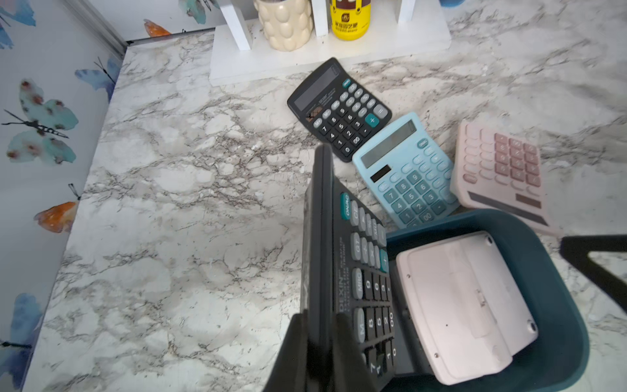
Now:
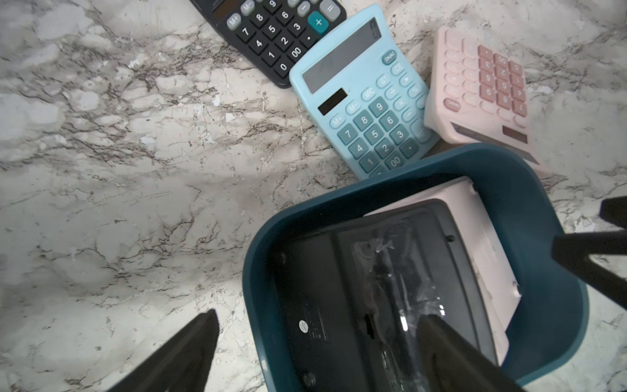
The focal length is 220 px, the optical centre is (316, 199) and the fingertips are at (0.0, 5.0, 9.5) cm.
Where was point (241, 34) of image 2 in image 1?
[321, 130]
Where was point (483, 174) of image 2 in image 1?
[497, 231]
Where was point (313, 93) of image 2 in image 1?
[367, 168]
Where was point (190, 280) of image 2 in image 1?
[277, 288]
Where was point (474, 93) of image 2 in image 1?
[489, 169]
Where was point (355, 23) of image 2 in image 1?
[398, 123]
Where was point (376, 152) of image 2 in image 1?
[412, 209]
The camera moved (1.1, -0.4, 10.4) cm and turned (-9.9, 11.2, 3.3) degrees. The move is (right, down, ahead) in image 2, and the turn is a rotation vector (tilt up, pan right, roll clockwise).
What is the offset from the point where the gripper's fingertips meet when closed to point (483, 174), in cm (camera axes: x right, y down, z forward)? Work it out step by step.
Match in image 1: (497, 231)
Lens distortion: small
Without the rotation = (497, 231) rotated by (9.9, -11.2, -3.3) degrees = (434, 183)
Parallax in x = 434 - 483 = -49 px
Pixels from centre = 434 - 316 = 118 px
Depth = (focal length * move right - pixels from centre * move ahead) / parallax = (220 * 1.1 - 118 * 10.4) / (-49) = (242 - 1227.2) / (-49) = -985.2 / (-49) = 20.1 cm
Right of the camera = (x - centre x) * depth / focal length = (483 - 316) * 20.1 / 220 = 15.3 cm
Down from the camera = (y - centre y) * depth / focal length = (174 - 199) * 20.1 / 220 = -2.3 cm
Offset = (right, down, depth) - fingertips = (15.3, -2.3, 20.1) - (0.0, 5.0, 9.5) = (15.3, -7.3, 10.6) cm
If I closed now, would that point be between the fingertips? no
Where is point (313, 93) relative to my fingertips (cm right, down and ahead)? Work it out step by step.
Match in image 1: (367, 168)
Lens distortion: small, but non-square pixels can throw off triangulation
Depth by eye: about 21.9 cm
Right of the camera: about -0.3 cm
Down from the camera: about -9.9 cm
Offset = (right, down, depth) - fingertips = (-0.3, -9.9, 21.9) - (0.0, 5.0, 9.5) = (-0.3, -14.9, 12.4) cm
If I closed now, would that point be between the fingertips? no
